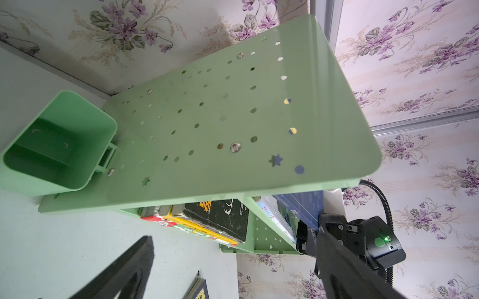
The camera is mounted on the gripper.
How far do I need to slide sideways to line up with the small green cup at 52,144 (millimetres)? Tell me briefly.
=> Should be 244 mm to the left.
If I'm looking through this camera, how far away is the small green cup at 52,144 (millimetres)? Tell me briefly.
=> Approximately 224 mm.
